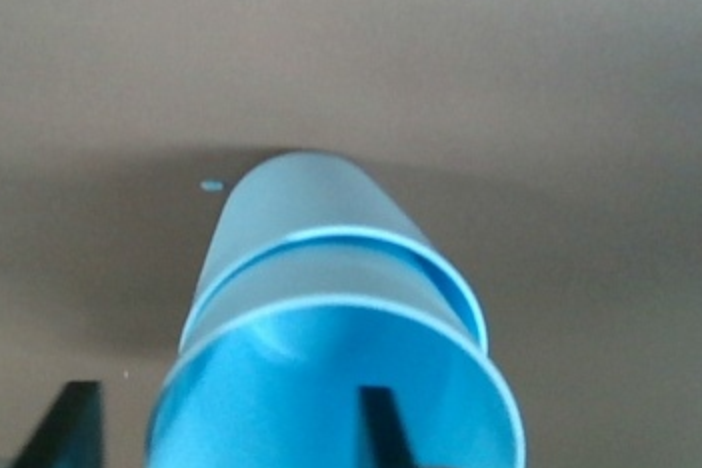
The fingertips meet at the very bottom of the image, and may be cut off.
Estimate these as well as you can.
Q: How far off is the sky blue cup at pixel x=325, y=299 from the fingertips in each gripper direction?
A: 19 millimeters to the right, then 38 millimeters up, then 16 millimeters back.
